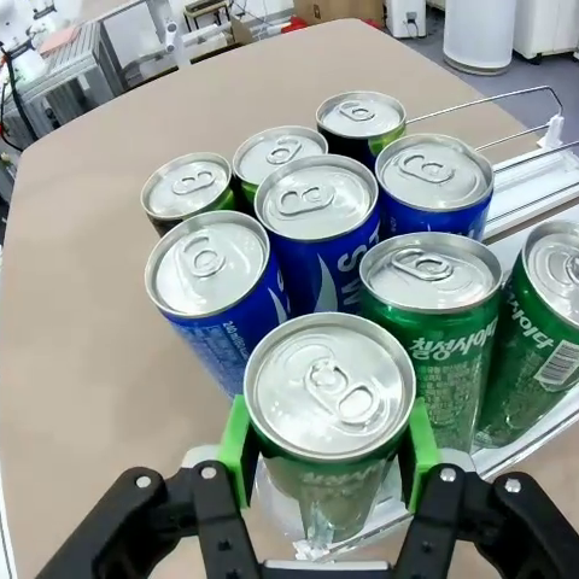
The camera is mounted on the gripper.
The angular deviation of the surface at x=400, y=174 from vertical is 86°.
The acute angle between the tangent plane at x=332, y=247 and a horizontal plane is 78°.
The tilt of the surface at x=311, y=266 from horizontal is 80°.
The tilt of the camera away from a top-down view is 37°.
